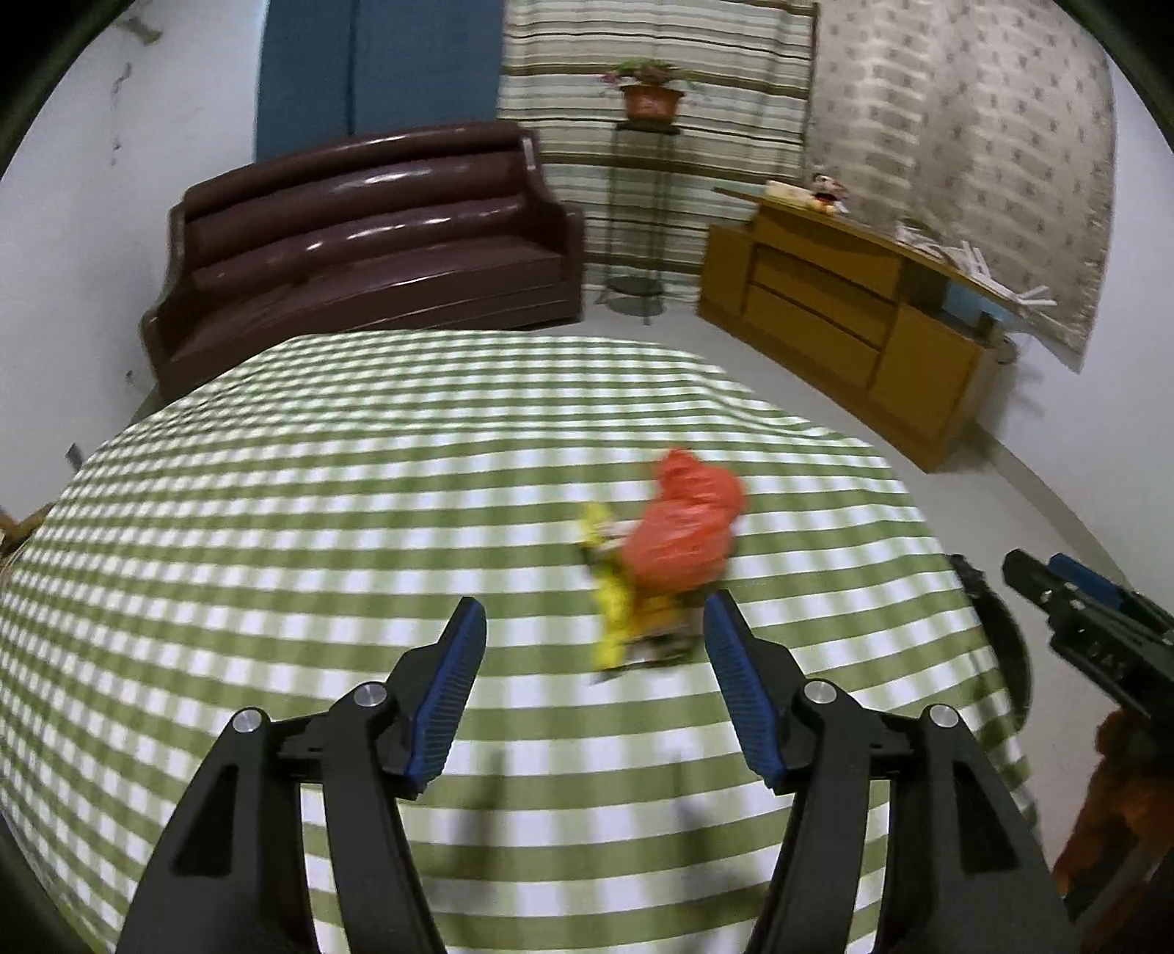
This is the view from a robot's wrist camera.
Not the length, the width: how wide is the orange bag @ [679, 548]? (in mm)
Something like 37mm.
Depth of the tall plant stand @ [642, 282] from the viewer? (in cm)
Depth: 199.5cm.
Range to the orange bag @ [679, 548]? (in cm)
I'd say 17.1cm.
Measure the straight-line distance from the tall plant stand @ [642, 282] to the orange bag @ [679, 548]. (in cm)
Best guess: 210.8cm.
